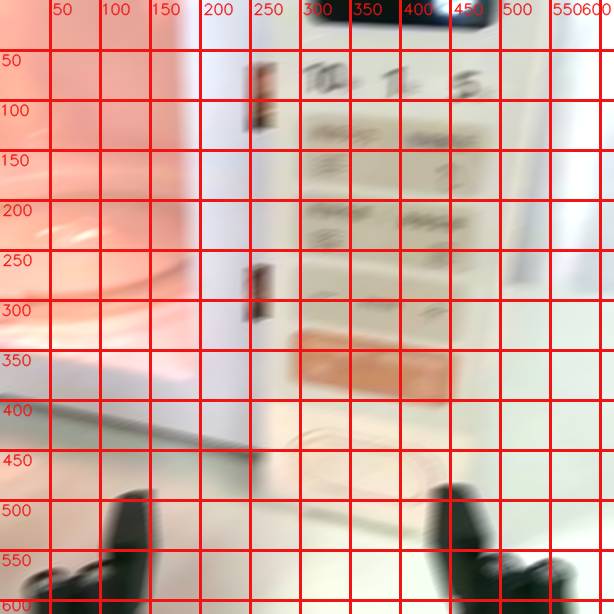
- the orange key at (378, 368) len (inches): 2
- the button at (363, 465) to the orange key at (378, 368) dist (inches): 2
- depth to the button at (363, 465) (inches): 11
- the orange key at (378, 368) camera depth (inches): 10
